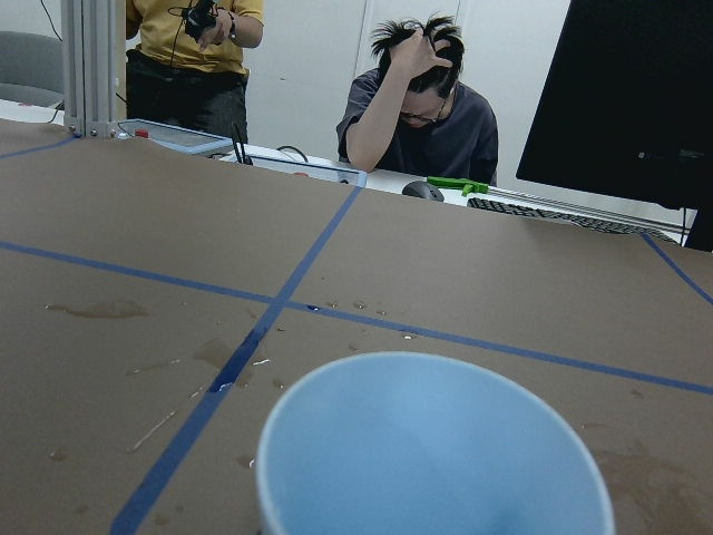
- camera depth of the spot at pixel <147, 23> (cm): 178
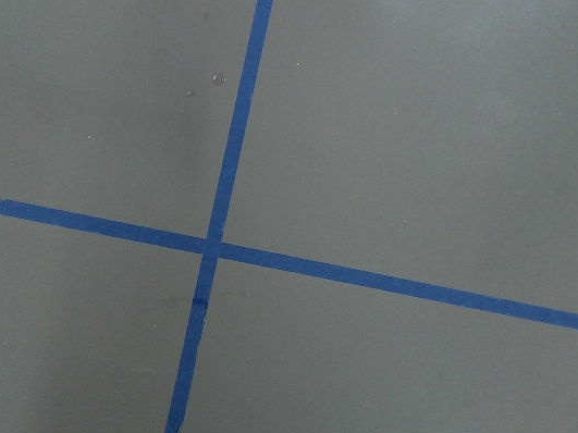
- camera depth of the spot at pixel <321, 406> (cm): 33
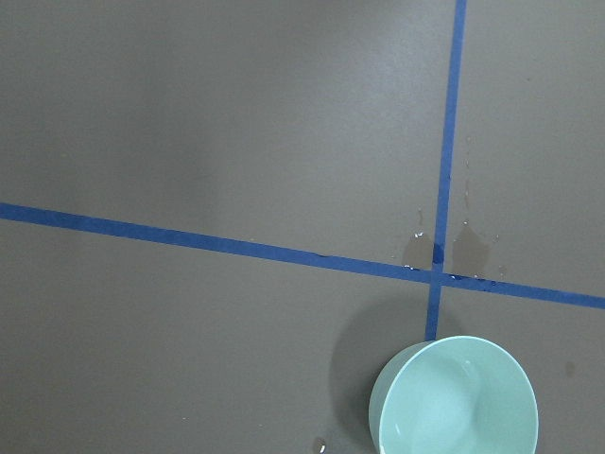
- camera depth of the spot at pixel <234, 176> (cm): 32
